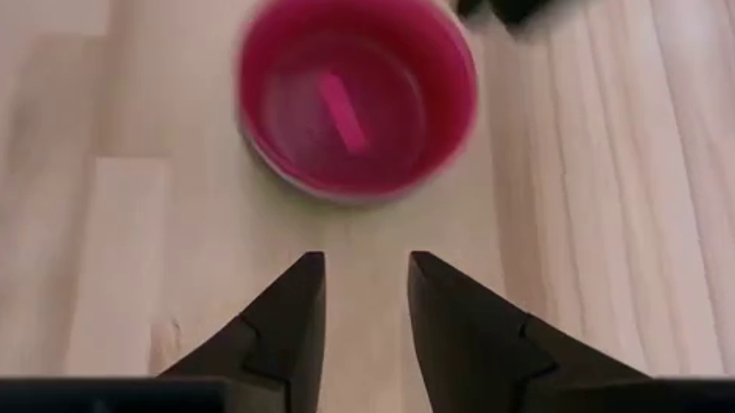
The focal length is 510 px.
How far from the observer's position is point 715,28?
1.374 feet

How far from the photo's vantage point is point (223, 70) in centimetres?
31.1

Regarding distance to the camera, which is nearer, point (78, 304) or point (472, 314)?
point (472, 314)

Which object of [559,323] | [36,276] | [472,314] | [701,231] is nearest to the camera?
[472,314]

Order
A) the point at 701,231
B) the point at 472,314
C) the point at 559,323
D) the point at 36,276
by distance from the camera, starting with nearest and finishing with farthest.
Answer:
the point at 472,314, the point at 36,276, the point at 559,323, the point at 701,231

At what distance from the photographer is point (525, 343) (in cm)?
7.0

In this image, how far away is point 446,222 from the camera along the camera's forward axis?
0.323 metres

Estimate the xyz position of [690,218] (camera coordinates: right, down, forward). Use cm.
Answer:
(22.3, 0.8, 36.7)

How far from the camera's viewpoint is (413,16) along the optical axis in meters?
0.267

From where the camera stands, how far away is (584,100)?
1.215 ft

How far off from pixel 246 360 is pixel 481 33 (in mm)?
348

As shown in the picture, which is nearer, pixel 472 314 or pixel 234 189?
pixel 472 314

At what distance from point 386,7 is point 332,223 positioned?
12.7 cm

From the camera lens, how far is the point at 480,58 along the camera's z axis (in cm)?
35.9

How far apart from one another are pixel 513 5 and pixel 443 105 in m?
0.134

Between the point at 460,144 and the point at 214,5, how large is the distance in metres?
0.191

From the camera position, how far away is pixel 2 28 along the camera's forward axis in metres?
0.285

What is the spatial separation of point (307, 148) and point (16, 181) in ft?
0.549

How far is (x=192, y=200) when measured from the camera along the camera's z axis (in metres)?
0.289

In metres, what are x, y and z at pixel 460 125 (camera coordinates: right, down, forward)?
(0.046, -0.041, 0.259)

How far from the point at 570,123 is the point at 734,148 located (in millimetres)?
133

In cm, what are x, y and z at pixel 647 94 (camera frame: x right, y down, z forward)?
(20.6, -8.4, 38.5)

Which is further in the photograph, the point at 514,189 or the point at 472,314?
the point at 514,189
